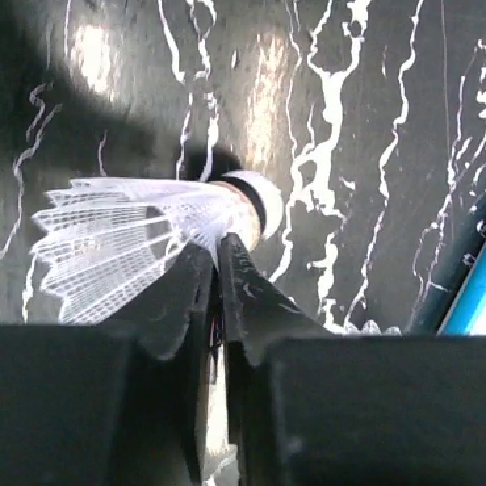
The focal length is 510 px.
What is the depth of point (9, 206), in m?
0.159
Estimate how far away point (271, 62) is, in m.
0.179
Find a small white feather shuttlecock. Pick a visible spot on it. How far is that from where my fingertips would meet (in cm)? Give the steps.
Where the fingertips would meet: at (216, 242), depth ≈ 14.9 cm
Small white feather shuttlecock: at (117, 230), depth ≈ 17.6 cm
Forward = object depth - fingertip depth = 17.6 - 14.9 = 2.7 cm
Right of the fingertips ≈ -3.4 cm
Down from the fingertips ≈ 0.0 cm
Distance = √(forward² + right² + down²) = √(2.7² + (-3.4)² + 0.0²) = 4.3 cm
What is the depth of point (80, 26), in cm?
14.7
